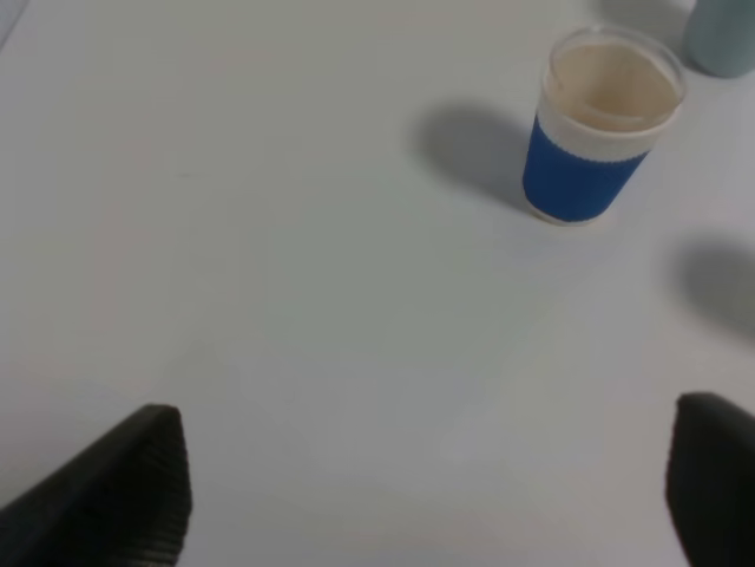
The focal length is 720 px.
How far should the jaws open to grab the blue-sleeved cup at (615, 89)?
Roughly 0.059 m.

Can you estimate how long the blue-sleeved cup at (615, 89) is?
Roughly 0.107 m.

